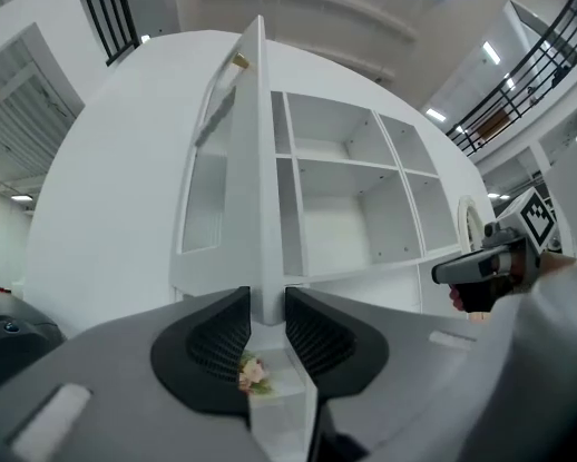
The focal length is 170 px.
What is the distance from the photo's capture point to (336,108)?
1.906 ft

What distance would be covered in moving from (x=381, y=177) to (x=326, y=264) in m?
0.381

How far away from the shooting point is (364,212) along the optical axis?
719 millimetres

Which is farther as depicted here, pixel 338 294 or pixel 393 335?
pixel 338 294

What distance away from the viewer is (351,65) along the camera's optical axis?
9.109 feet

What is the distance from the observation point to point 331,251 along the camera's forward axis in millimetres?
650

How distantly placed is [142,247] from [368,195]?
913 millimetres

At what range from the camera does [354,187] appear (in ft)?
2.094

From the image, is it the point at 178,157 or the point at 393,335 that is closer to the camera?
the point at 393,335

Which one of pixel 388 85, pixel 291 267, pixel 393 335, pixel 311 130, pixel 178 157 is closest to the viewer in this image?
pixel 393 335

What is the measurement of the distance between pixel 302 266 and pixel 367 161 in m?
0.583

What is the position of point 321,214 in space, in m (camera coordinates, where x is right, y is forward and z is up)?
(0.132, 0.672, 0.066)

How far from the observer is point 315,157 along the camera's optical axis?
17.48 inches

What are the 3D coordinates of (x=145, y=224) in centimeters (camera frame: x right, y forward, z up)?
(-51.6, 48.3, 1.1)

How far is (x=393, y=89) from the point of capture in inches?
126.15

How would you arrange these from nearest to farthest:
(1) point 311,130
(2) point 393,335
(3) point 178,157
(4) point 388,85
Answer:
(2) point 393,335, (3) point 178,157, (1) point 311,130, (4) point 388,85

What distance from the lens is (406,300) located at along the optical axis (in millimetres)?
708

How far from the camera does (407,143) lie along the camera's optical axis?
0.723 meters

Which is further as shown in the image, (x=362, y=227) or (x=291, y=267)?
(x=362, y=227)

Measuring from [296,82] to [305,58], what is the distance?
1.769 feet

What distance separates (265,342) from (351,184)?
2.032ft

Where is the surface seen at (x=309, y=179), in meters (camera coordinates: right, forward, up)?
(0.071, 0.547, 0.171)

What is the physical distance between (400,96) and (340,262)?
16.834 ft
